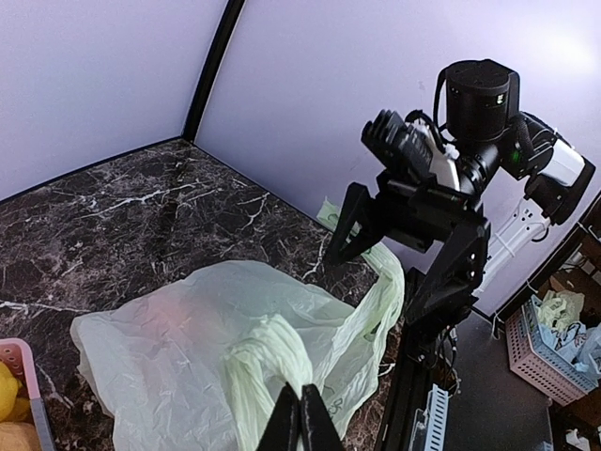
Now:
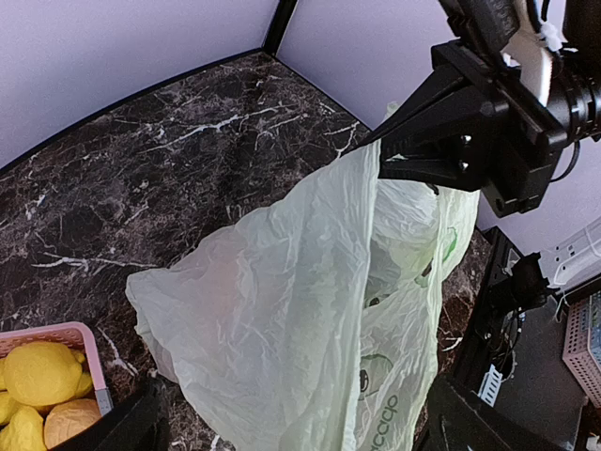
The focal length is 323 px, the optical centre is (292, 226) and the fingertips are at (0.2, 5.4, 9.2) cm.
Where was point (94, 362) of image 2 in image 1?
[31, 377]
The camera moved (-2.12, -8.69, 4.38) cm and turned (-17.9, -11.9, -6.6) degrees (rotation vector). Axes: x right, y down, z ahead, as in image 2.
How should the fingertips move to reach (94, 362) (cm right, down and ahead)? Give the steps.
Same point in image 1: (31, 377)
Lens distortion: significant, but it mostly cancels in the depth
Without the rotation = (31, 377) rotated by (17.9, 11.9, 6.6) degrees = (133, 235)
Disparity in y = 235 - 362 = -127 px
Pixels from centre = 235 - 226 = 9 px
Depth = (focal length × move down - pixels from centre × move ahead) / disparity = (323 × (-8.69) - 9 × 4.38) / (-127) = (-2806.87 - 39.42) / (-127) = -2846.29 / (-127) = 22.4 cm
Right of the camera ≈ -17.0 cm
Down from the camera ≈ 11.6 cm
From the fingertips = (right, down, depth) - fingertips = (-17.0, 11.6, 22.4) - (0.2, 5.4, 9.2) = (-17.2, 6.2, 13.2) cm
Between the fingers? no
